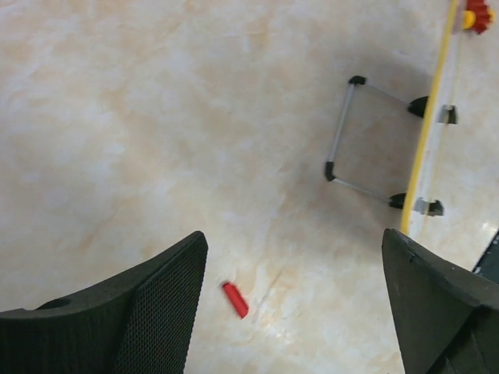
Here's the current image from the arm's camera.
- end effector tip to the thin metal rod at (352, 86) distance (centimeters): 37.5
